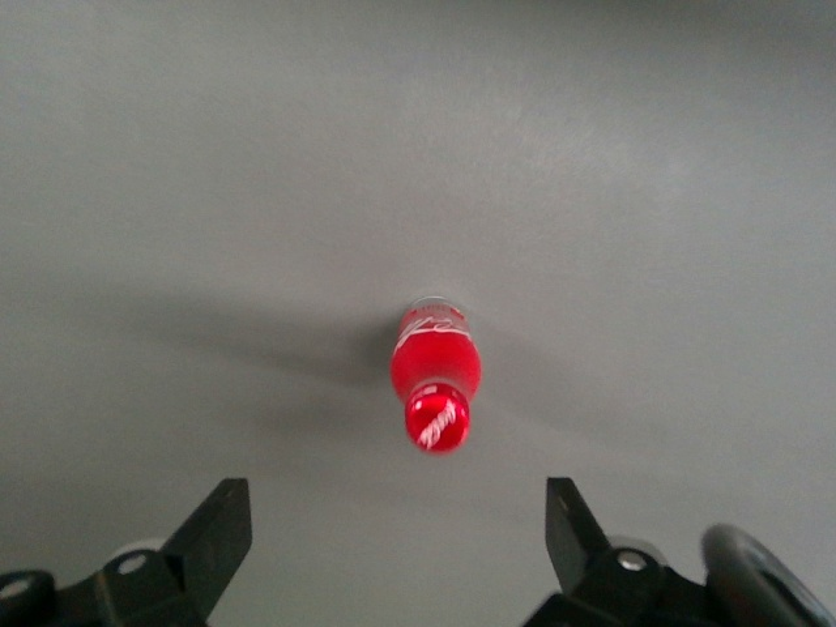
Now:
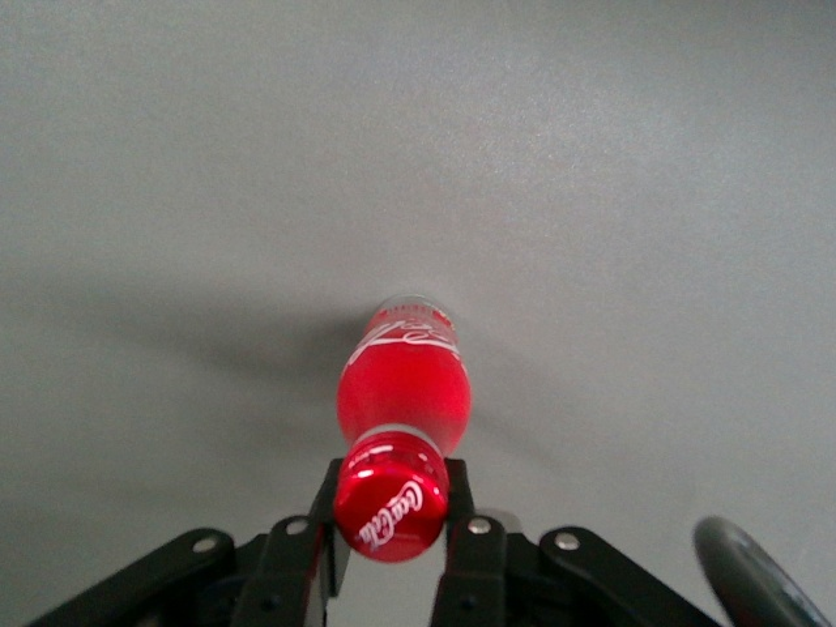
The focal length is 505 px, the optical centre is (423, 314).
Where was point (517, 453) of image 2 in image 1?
[522, 413]
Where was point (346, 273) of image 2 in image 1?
[384, 281]
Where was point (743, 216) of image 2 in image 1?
[689, 219]
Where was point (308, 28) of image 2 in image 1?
[347, 99]
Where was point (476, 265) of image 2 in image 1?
[482, 269]
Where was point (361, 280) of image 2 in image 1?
[395, 285]
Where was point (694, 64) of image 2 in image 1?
[642, 105]
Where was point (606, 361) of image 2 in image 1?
[588, 338]
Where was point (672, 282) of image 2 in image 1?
[636, 274]
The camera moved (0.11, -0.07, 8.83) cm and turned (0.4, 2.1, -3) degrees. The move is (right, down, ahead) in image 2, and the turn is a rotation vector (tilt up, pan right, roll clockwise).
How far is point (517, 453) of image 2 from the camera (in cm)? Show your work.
Same point in image 1: (522, 413)
Lens distortion: small
With the camera's turn undone = (522, 413) rotated by (-0.4, -2.1, 3) degrees = (498, 421)
Disparity in y = 421 − 453 = -32 px
Pixels from centre = 421 − 314 = 107 px
Depth = (focal length × move down − pixels from centre × move ahead) / disparity = (505 × (-0.07) − 107 × 8.83) / (-32) = (-35.35 − 944.81) / (-32) = -980.16 / (-32) = 30.6 cm
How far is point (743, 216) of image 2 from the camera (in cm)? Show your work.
Same point in image 1: (689, 219)
Lens distortion: small
With the camera's turn undone = (689, 219) rotated by (-0.4, -2.1, 3) degrees = (670, 238)
Disparity in x = 670 − 743 = -73 px
Pixels from centre = 670 − 423 = 247 px
Depth = (focal length × move right − pixels from centre × move ahead) / disparity = (505 × 0.11 − 247 × 8.83) / (-73) = (55.55 − 2181.01) / (-73) = -2125.46 / (-73) = 29.1 cm
